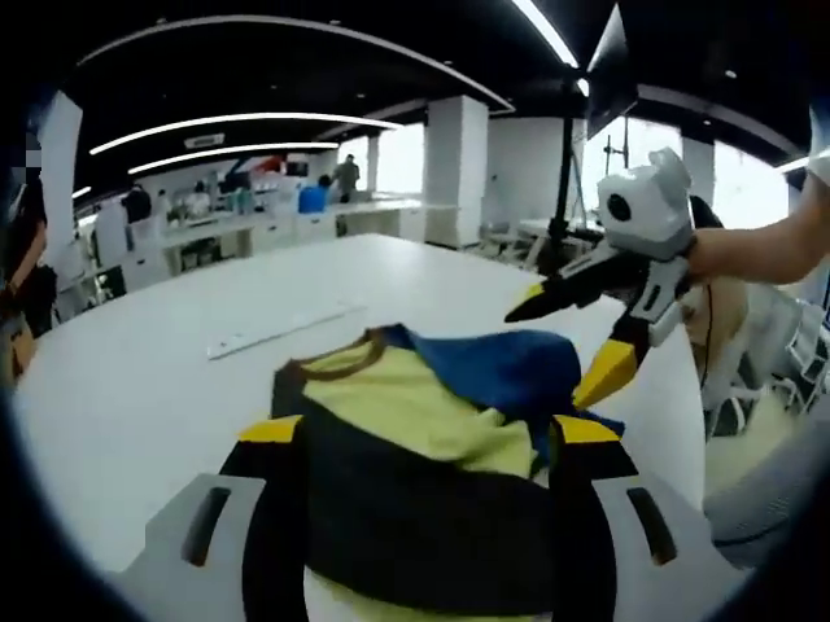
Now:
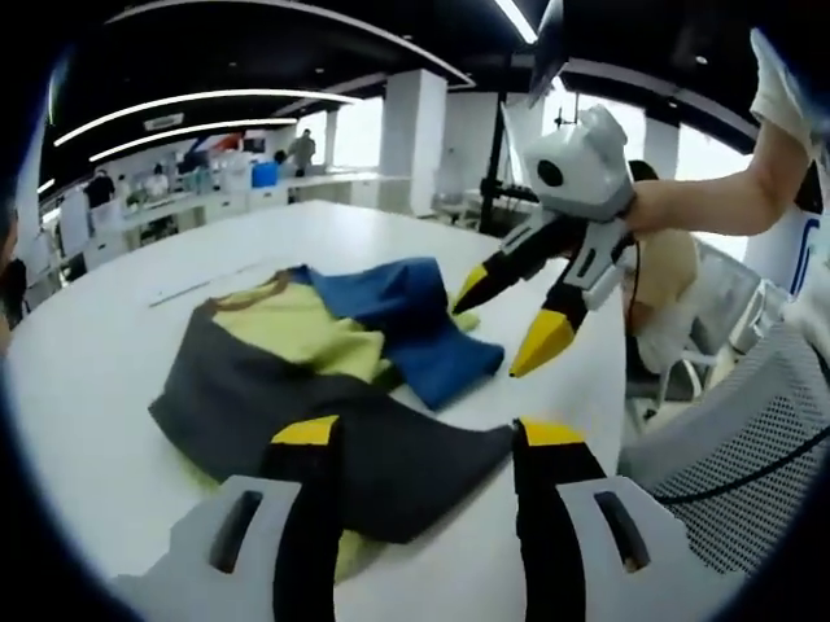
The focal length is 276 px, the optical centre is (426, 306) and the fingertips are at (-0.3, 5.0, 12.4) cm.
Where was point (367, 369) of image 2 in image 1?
[523, 467]
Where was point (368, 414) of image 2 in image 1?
[526, 515]
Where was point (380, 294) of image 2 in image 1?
[504, 372]
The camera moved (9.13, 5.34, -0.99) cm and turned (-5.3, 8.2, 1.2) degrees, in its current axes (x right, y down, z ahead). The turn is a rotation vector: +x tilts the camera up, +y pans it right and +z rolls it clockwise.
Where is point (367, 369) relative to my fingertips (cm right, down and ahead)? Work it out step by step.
In image 1: (523, 467)
Lens distortion: too large to triangulate
Depth ≈ 19.6 cm
Right of the camera ≈ -4.3 cm
Down from the camera ≈ 4.7 cm
Offset = (right, down, depth) - fingertips = (-4.3, 4.7, 19.6) - (-0.3, 5.0, 12.4) = (-4.0, -0.3, 7.2) cm
Would closing now pinch that exact spot? no
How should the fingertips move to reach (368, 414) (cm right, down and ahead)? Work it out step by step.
In image 1: (526, 515)
Lens distortion: too large to triangulate
Depth ≈ 16.8 cm
Right of the camera ≈ -3.8 cm
Down from the camera ≈ 7.1 cm
Offset = (right, down, depth) - fingertips = (-3.8, 7.1, 16.8) - (-0.3, 5.0, 12.4) = (-3.5, 2.1, 4.4) cm
Would closing now pinch that exact spot? no
